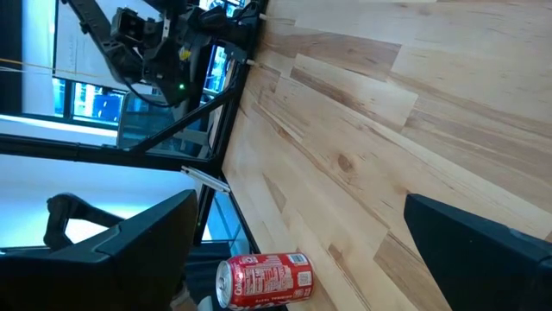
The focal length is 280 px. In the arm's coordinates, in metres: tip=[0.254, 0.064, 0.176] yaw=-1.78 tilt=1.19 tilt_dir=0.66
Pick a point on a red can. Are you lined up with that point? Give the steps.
Red can: pixel (263, 281)
Where the gripper would land if lowered vertically: (535, 218)
Error right in the image ≈ -0.251 m
Error up in the image ≈ -0.066 m
Image right, in the arm's axes = (cos(yaw), sin(yaw)) = (cos(-1.78), sin(-1.78)) = (-0.208, -0.978)
Image up, in the arm's axes = (-sin(yaw), cos(yaw)) = (0.978, -0.208)
Move = error right × image right + error up × image up = -0.251 × (-0.208, -0.978) + (-0.066) × (0.978, -0.208) = (-0.012, 0.259) m
Target = tip + move = (0.254, 0.064) + (-0.012, 0.259) = (0.242, 0.323) m
Length of the move = √((-0.012)² + 0.259²) = 0.259 m
Lined up (within 0.02 m)? 0.259 ≥ 0.02, so no
